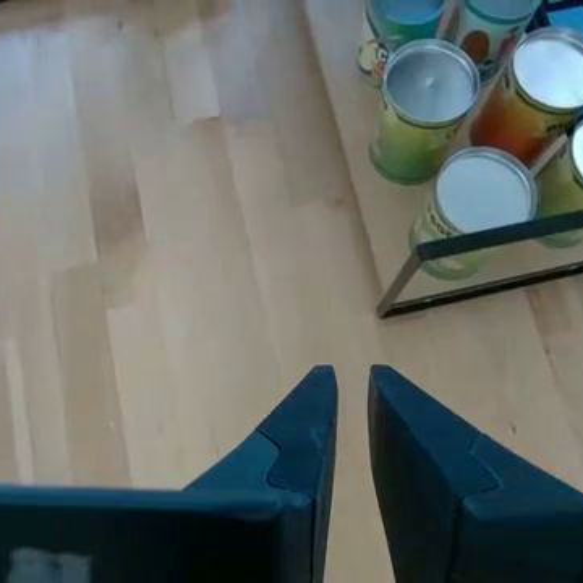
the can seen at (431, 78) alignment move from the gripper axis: 8.2 centimetres to the right; 7.5 centimetres up
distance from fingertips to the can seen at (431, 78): 32.8 centimetres
